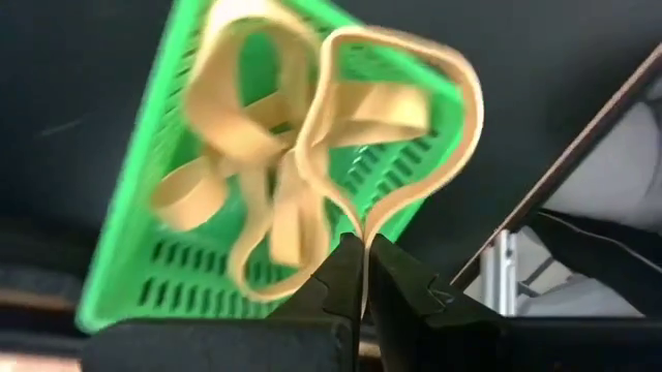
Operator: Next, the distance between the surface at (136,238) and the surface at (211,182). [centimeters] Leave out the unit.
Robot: 4.6
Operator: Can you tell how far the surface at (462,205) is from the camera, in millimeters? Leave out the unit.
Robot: 249
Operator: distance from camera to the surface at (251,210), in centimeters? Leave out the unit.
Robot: 17.3
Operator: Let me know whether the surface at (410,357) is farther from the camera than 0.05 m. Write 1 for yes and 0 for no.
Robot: 1
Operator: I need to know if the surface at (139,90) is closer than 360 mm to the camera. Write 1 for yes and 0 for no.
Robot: 1
